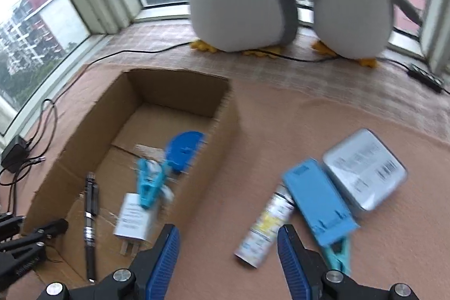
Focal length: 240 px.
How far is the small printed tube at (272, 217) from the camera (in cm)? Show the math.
True size: about 7.4 cm
Endpoints: (245, 262), (288, 193)
Apparent size = sqrt((288 - 245)^2 + (262 - 193)^2) = 81 px
Depth = focal length * true size / apparent size = 240 * 7.4 / 81 = 21.9 cm
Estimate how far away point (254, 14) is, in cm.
27.9
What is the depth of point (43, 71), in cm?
42.6
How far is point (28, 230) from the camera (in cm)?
20.5
